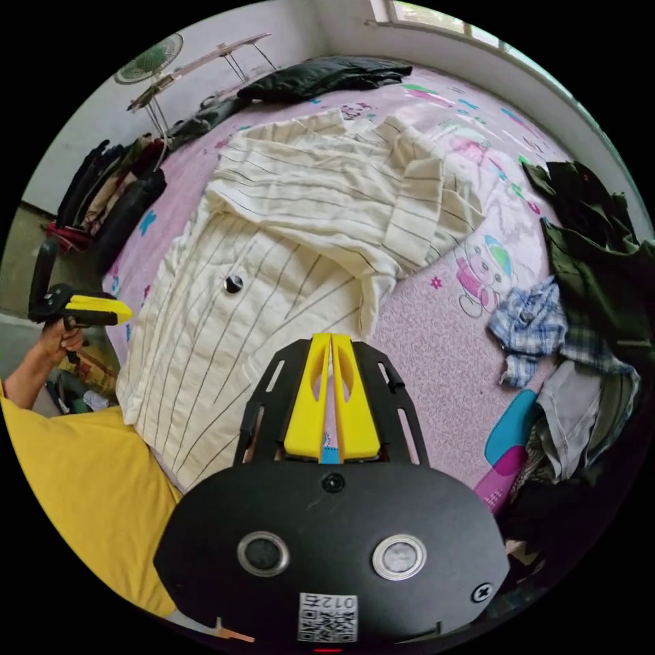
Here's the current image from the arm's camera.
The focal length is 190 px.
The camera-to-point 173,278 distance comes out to 8.7 inches.
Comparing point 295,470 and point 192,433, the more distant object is point 192,433.
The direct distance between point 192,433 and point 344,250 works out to 12.0 inches.
